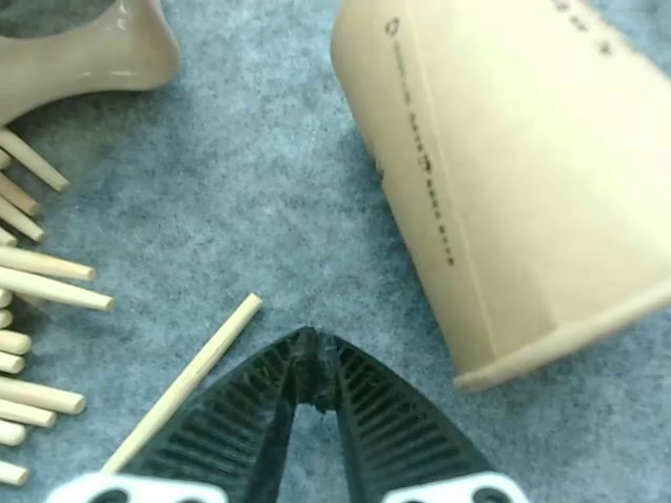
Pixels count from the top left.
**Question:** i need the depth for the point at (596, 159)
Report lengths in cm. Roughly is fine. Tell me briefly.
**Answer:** It's roughly 8 cm from the lens.

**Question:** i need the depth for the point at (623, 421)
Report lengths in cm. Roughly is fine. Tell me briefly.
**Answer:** It's roughly 13 cm from the lens.

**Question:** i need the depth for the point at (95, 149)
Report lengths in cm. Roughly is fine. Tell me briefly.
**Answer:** It's roughly 15 cm from the lens.

